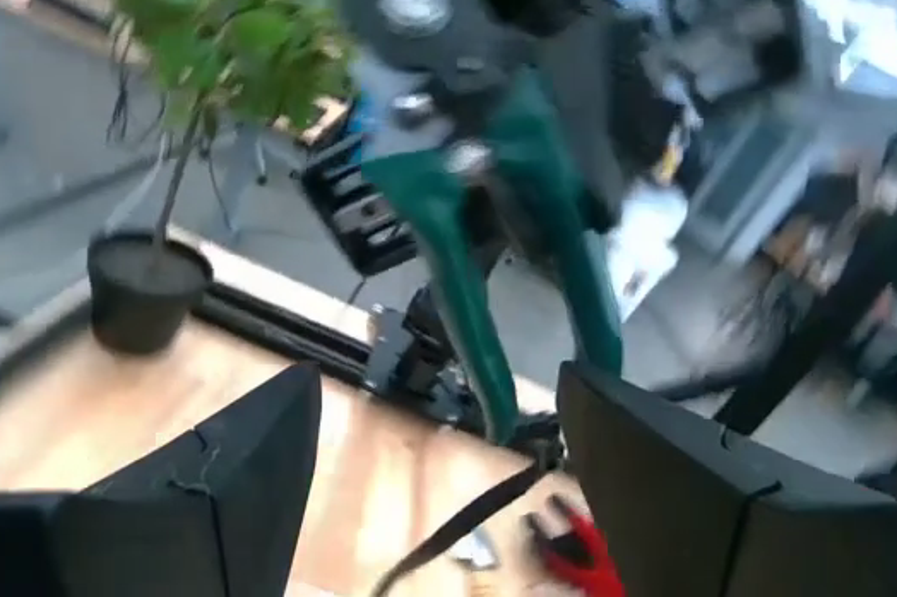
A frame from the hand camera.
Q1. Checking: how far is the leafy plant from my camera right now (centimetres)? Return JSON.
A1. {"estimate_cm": 39.6}

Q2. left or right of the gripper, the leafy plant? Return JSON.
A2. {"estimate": "left"}

